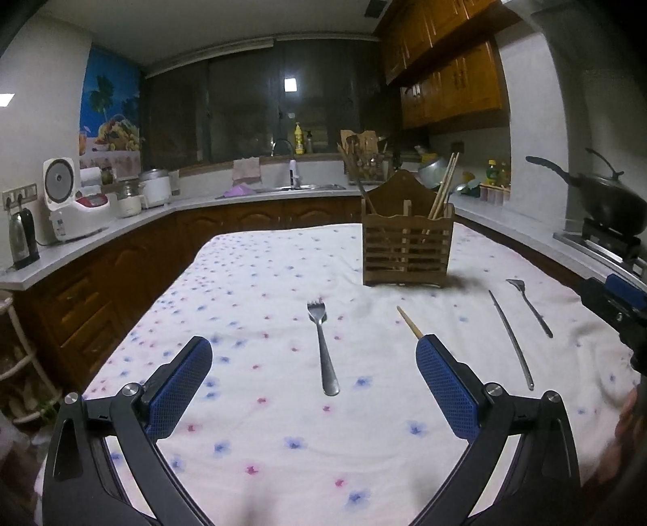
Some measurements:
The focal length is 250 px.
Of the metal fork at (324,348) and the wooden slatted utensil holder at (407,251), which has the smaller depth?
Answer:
metal fork
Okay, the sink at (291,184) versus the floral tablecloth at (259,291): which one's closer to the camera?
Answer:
floral tablecloth
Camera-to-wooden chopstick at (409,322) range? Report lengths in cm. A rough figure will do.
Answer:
29
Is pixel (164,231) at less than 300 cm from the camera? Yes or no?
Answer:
Yes
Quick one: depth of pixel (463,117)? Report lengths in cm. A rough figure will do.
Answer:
102
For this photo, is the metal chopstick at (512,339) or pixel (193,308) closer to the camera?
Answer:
metal chopstick at (512,339)
